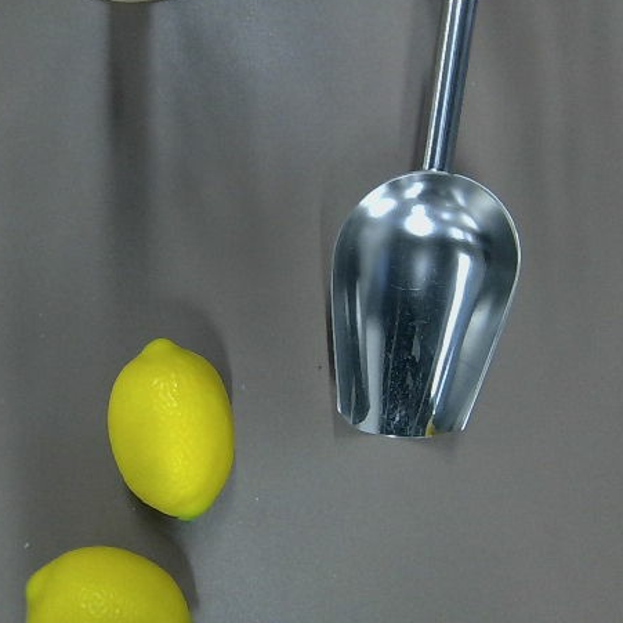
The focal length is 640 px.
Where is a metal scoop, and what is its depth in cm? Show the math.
Position in the image: (426, 257)
Opposite edges: (368, 195), (519, 242)
Apparent size = √((519 - 368)² + (242 - 195)²) = 158 px
Real size ≈ 8.0 cm
Distance from the camera = focal length · real size / apparent size = 640 · 8.0 / 158 = 32.4 cm
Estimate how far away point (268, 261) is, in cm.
37.3
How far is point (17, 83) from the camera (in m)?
0.383
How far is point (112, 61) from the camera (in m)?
0.383
